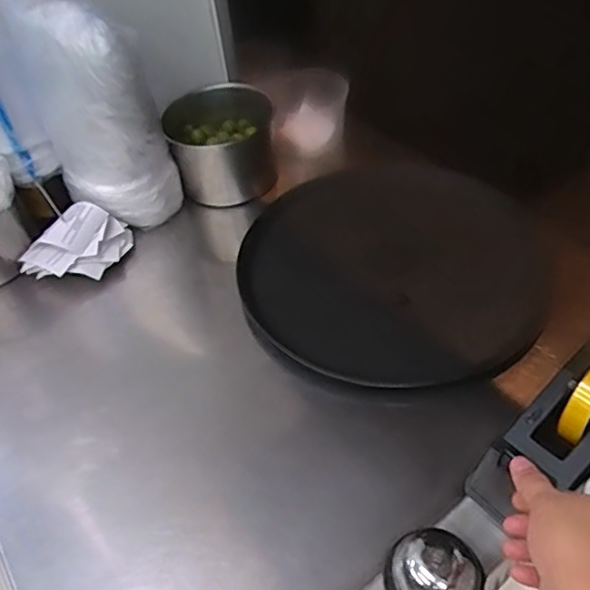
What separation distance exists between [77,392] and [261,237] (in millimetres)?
418

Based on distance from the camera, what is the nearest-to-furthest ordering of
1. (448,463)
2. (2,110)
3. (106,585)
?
(106,585), (448,463), (2,110)

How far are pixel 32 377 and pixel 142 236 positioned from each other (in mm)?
290

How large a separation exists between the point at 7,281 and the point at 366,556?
601 millimetres

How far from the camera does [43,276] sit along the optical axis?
2.528ft

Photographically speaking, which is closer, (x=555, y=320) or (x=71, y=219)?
(x=555, y=320)

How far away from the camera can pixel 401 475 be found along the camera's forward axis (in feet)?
1.874

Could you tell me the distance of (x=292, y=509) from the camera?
0.545 m

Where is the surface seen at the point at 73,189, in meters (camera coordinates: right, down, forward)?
(-0.322, -0.153, 0.826)

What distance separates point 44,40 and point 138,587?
56.0cm

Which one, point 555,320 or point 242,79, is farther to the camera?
point 242,79

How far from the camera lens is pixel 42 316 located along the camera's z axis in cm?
81.6

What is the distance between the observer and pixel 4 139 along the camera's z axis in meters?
0.757

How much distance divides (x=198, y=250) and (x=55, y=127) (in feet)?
0.883

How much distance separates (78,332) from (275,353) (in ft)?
1.124

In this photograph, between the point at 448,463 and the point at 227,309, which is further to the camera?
the point at 227,309

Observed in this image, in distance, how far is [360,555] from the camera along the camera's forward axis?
0.509 meters

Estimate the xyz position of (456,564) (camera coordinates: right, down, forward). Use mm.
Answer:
(128, 214, 454)

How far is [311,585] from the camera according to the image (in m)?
0.495

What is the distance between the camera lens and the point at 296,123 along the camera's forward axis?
0.951 meters

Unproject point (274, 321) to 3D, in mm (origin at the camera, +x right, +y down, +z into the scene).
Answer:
(-25, 33, 710)

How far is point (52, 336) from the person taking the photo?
0.850 meters

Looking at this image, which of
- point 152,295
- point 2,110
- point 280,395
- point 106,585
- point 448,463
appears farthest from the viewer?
point 152,295
